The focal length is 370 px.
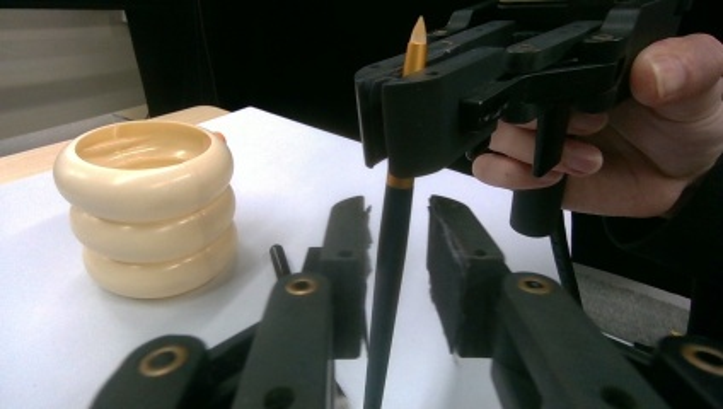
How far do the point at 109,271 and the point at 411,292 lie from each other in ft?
0.696

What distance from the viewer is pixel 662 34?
0.127 m

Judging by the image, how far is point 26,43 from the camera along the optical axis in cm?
120.1

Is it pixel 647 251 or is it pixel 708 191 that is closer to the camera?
pixel 708 191

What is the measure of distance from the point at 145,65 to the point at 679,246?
4.729ft

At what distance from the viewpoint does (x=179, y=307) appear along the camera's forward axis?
0.818ft

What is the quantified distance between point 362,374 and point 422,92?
0.198 m

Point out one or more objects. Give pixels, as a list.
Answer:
- cream ribbed ring-stack holder (145, 208)
- gold-tipped handle (387, 256)

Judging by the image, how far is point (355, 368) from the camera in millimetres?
229

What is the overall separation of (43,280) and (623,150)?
14.40 inches

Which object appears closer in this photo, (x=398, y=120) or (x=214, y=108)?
(x=398, y=120)

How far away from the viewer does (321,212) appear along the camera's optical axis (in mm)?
372

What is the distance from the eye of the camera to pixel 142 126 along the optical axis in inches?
10.38

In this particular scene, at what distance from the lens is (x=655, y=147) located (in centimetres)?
17.0

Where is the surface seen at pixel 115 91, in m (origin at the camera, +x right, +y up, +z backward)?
(-0.988, 0.456, -1.479)

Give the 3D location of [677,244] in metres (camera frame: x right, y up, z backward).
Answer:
(0.172, -0.022, -0.198)

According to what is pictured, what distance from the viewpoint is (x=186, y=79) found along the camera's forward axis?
1.262 meters

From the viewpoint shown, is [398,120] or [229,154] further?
[229,154]
